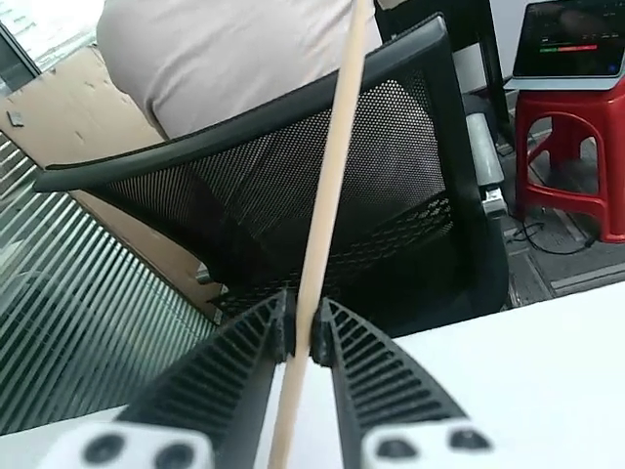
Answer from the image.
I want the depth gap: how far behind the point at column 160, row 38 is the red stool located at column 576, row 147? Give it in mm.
around 726 mm

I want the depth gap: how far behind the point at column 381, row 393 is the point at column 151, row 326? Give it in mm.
around 991 mm

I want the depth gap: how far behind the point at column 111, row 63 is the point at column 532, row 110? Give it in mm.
around 435 mm

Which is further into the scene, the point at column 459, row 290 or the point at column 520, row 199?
the point at column 520, row 199

